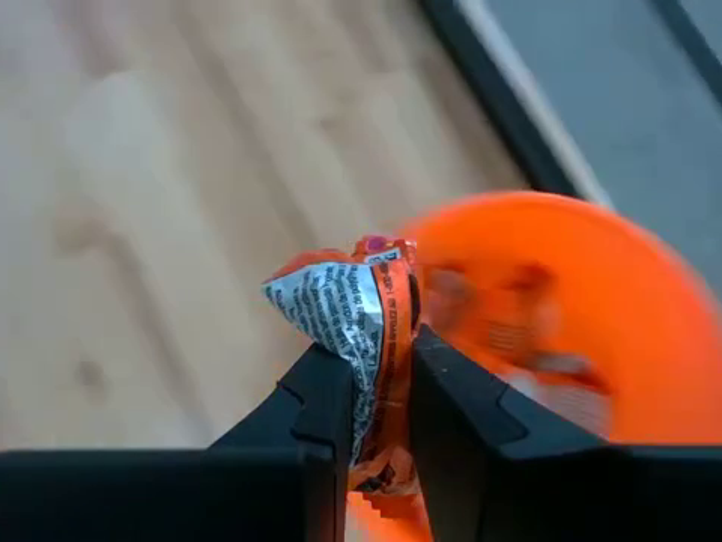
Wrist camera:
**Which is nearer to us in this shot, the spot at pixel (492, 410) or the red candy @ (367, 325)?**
spot at pixel (492, 410)

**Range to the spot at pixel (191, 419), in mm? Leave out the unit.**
263

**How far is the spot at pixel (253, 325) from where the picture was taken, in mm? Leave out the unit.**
276

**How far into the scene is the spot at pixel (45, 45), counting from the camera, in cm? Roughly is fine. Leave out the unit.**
29

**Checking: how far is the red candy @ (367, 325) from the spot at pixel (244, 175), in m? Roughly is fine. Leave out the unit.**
0.22

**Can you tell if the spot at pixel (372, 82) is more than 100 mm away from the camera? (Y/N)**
Y

